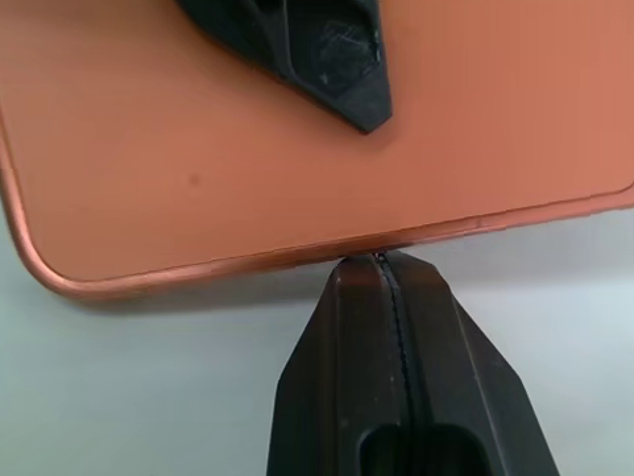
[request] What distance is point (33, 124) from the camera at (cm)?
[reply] ~8.2 cm.
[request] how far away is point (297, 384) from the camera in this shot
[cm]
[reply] ~6.5 cm.
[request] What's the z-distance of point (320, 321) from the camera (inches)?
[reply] ~2.8 in.
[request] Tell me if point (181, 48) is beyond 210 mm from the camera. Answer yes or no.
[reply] No.
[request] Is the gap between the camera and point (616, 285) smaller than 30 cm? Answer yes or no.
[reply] Yes.
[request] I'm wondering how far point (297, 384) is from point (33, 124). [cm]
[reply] ~5.8 cm.
